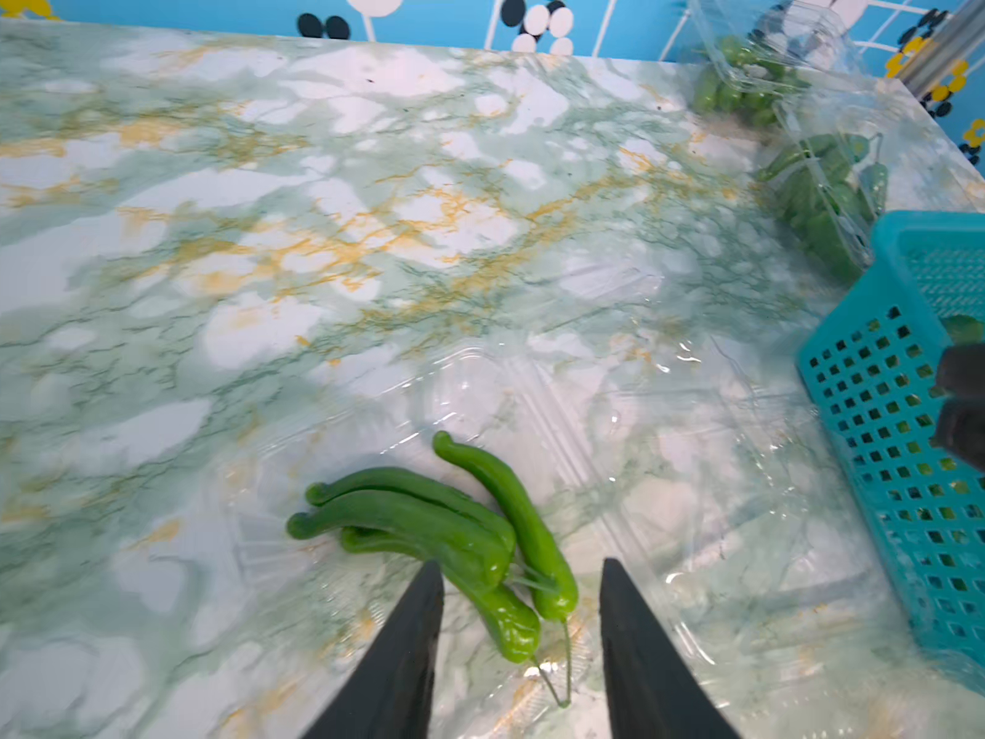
the curved pepper near (557, 601) forward distance from tips along the tool axis: 5.9 centimeters
the curved pepper near (557, 601) left-right offset from the jaws: 2.0 centimeters to the right
forward fingertip travel left to the teal basket near (984, 563): 7.4 centimeters
the teal basket near (984, 563) left-right relation to gripper: Right
